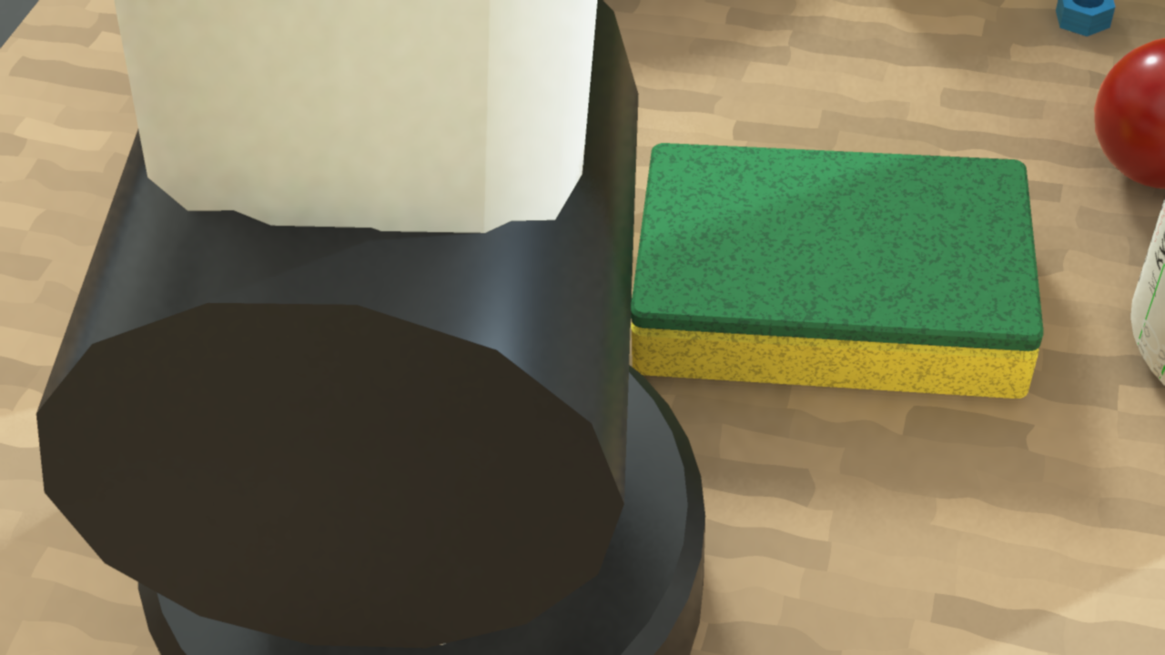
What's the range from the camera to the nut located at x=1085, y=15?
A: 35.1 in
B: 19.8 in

B

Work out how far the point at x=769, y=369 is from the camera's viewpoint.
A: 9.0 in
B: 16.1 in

B

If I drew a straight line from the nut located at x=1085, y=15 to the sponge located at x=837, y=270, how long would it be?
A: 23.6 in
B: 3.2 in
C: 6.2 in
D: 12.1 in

C

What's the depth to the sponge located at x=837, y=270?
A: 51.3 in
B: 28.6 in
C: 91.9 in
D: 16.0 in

D

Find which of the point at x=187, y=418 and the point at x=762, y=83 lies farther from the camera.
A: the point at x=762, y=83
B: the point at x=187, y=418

A

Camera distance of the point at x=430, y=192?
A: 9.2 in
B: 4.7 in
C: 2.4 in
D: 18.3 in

A

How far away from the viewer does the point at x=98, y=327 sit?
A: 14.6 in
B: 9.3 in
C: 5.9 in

B

